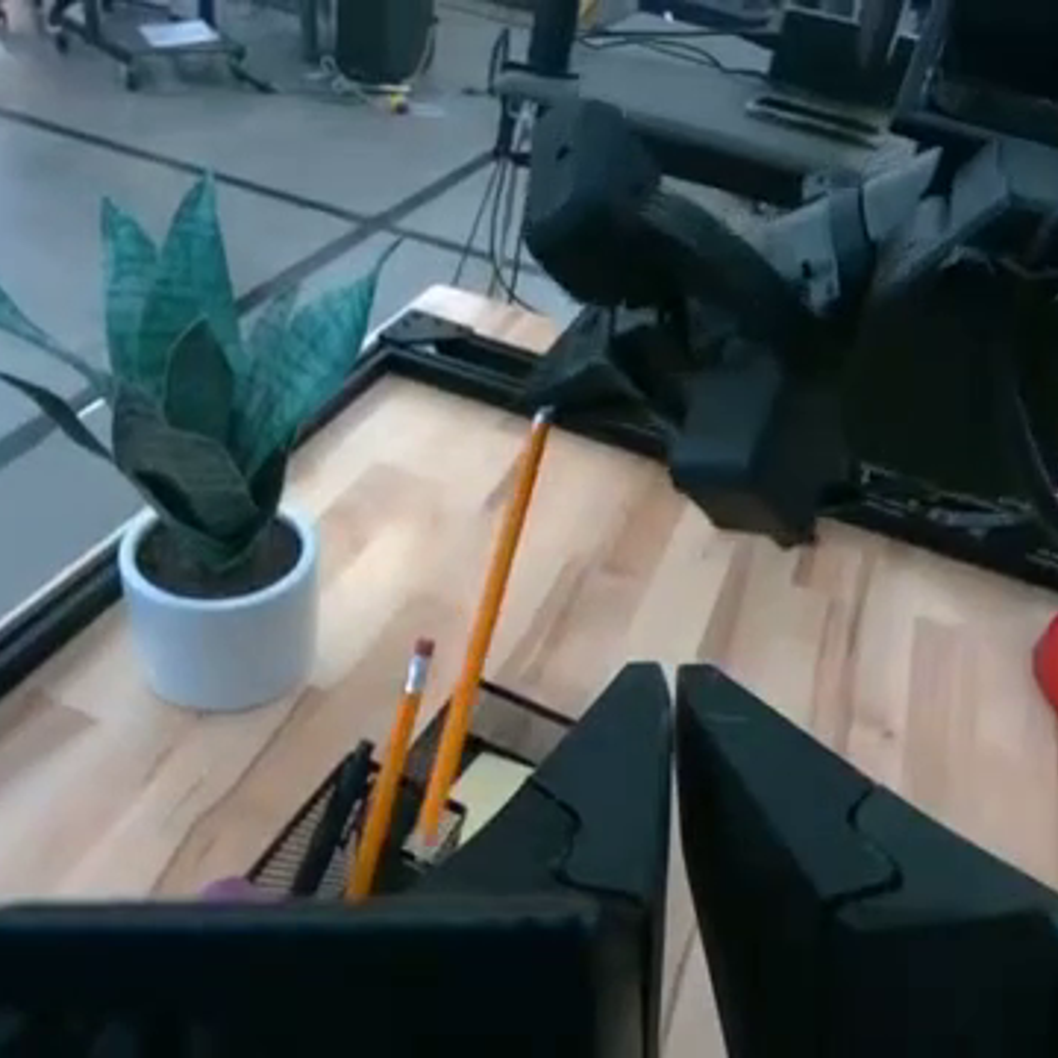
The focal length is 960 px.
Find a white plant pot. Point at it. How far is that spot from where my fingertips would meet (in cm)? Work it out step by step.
Where the fingertips would meet: pixel (675, 707), depth ≈ 11.0 cm
White plant pot: pixel (221, 648), depth ≈ 46.3 cm
Ahead = object depth − fingertip depth = 46.3 − 11.0 = 35.3 cm
Right of the fingertips ≈ -18.8 cm
Down from the fingertips ≈ 3.3 cm
Distance = √(ahead² + right² + down²) = √(35.3² + (-18.8)² + 3.3²) = 40.1 cm
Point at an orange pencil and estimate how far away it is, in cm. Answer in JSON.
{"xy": [542, 415], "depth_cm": 39.6}
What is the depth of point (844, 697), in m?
0.573
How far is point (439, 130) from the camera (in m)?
4.179
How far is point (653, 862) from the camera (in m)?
0.063
